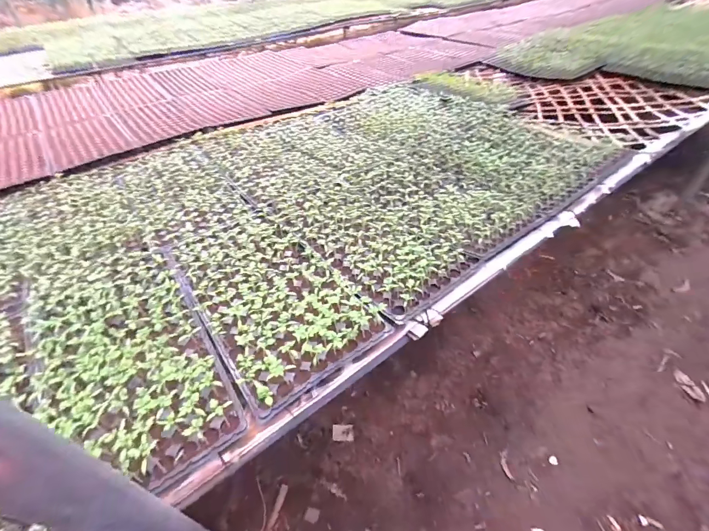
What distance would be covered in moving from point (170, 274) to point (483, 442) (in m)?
1.25

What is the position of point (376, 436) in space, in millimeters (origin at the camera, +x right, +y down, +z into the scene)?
(87, 670, 1340)

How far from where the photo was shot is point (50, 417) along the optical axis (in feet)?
1.85

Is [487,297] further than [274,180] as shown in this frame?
Yes

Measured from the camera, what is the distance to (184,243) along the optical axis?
88.6 centimetres

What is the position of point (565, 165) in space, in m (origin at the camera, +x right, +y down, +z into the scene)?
(0.668, -0.319, 1.087)

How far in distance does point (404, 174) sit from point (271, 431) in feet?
2.75

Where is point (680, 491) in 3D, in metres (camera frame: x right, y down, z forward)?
(1.050, 0.730, 1.105)

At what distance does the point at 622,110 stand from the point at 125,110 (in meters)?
2.35

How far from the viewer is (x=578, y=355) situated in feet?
5.00

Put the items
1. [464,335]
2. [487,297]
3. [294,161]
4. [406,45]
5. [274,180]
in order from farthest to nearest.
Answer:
[406,45] → [487,297] → [464,335] → [294,161] → [274,180]

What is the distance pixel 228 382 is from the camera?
63.1 centimetres

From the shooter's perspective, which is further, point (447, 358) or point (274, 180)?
point (447, 358)

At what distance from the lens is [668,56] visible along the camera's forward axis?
159.4 cm

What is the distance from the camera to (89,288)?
74.2cm

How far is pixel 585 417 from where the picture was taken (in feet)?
4.48

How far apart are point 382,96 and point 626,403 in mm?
1710

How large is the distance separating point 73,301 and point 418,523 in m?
1.22

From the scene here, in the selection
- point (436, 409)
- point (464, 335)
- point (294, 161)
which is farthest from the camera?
point (464, 335)

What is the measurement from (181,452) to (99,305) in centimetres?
40.0

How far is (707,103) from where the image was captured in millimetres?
1421

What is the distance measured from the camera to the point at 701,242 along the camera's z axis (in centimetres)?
196.3

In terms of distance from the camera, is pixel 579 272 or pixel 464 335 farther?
pixel 579 272
